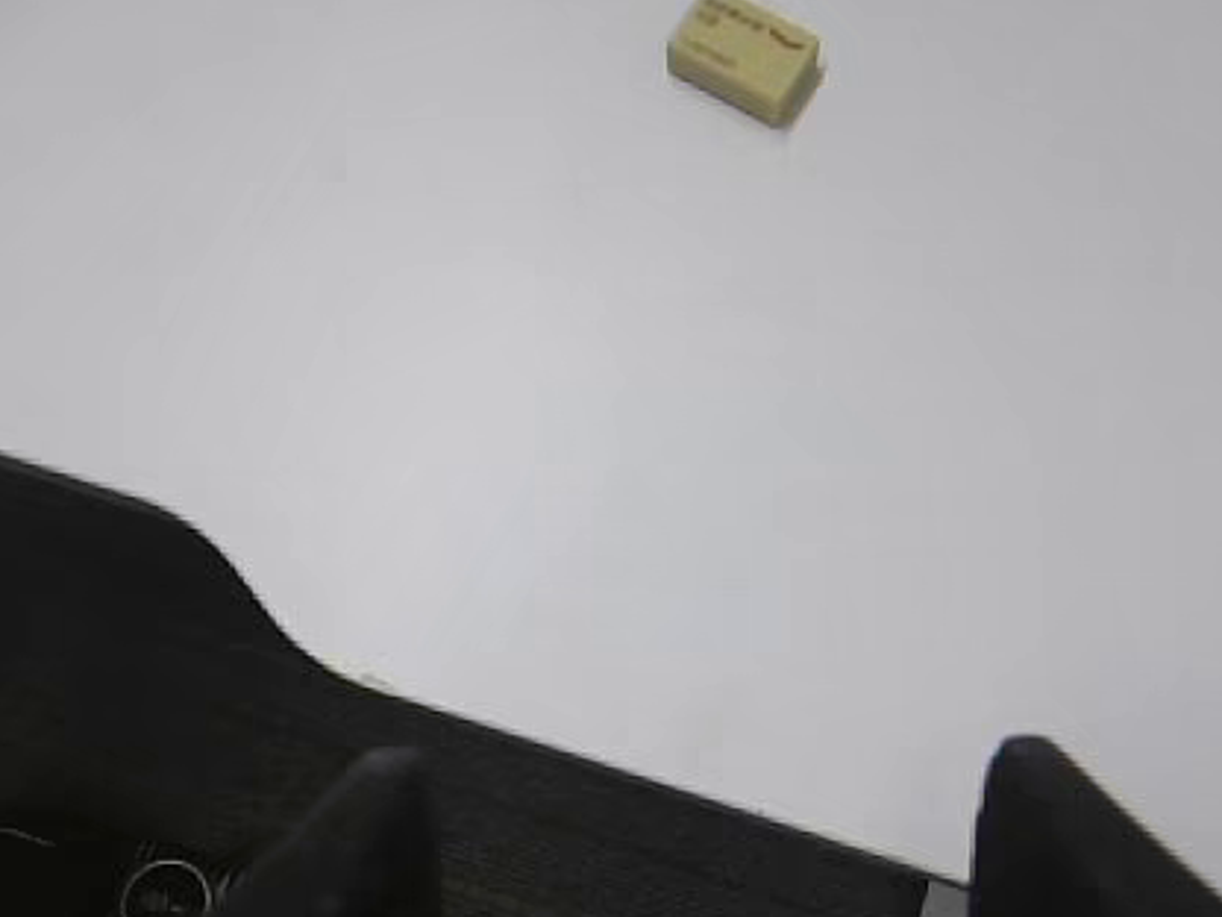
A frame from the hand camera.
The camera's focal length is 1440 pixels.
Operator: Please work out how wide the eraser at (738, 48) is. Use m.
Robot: approximately 0.02 meters
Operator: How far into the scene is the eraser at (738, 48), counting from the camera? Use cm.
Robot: approximately 35 centimeters
